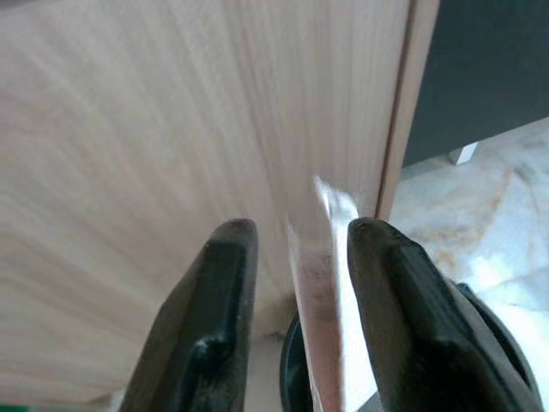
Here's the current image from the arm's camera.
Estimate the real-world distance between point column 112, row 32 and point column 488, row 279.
80.3 cm

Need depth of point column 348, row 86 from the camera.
20.6 cm

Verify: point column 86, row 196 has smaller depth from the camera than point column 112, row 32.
No

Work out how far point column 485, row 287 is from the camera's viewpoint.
71.6 cm

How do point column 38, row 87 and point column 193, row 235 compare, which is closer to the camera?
Point column 38, row 87

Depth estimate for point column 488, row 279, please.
72.2 cm

